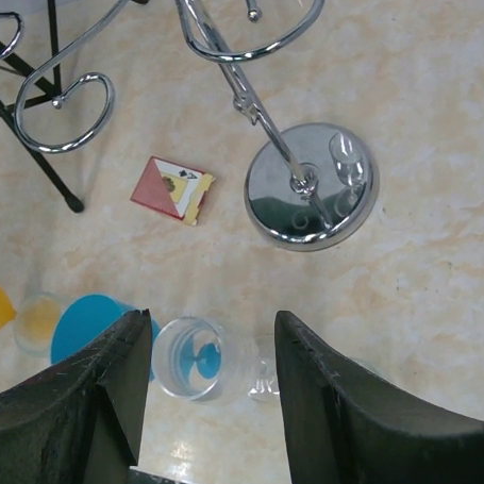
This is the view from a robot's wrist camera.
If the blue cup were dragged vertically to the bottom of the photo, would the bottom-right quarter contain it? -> No
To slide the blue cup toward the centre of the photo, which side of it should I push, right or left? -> Left
